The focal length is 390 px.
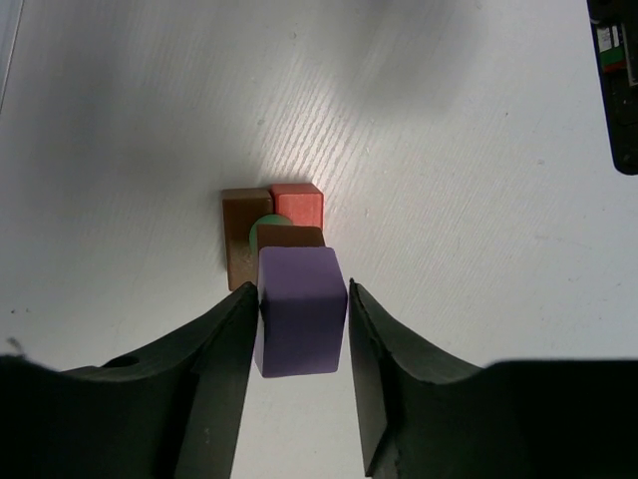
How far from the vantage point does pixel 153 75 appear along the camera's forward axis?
22.2cm

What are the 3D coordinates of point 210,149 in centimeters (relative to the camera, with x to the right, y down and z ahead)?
(-6.8, -6.0, 24.3)

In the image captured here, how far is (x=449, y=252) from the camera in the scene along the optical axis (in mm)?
311

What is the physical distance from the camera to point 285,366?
0.143m

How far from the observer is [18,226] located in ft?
0.763

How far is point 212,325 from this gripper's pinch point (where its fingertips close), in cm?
5.6

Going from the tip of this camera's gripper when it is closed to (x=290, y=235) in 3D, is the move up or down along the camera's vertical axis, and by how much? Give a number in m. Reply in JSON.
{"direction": "up", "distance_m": 0.021}

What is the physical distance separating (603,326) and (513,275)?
0.136 meters

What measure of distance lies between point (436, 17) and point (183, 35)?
0.512 feet

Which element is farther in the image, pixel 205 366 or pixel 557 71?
pixel 557 71

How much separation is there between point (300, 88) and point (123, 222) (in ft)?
0.460

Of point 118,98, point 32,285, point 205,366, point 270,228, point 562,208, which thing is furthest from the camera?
point 562,208

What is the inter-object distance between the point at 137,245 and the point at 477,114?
0.820 ft

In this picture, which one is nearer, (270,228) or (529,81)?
(270,228)

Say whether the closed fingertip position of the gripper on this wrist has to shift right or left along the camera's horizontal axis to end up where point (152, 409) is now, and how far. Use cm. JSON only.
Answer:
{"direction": "left", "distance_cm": 1.7}

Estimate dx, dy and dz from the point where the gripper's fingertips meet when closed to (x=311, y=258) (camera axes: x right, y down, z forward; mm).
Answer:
(3, -11, 0)

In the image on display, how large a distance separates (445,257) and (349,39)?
17.5 cm

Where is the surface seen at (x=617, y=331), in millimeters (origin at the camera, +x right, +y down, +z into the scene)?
(301, 87, 389)

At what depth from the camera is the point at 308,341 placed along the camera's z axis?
140 mm

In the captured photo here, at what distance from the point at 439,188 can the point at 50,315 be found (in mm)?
283

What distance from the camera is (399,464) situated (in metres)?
0.067

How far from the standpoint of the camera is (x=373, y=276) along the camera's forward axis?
0.303 metres

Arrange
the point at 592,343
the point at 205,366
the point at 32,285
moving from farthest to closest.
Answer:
the point at 592,343
the point at 32,285
the point at 205,366

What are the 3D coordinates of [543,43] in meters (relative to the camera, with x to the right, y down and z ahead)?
(0.156, -0.140, 0.268)

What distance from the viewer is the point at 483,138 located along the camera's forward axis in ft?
0.929

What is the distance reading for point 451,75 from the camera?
10.30 inches

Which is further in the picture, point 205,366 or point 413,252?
point 413,252
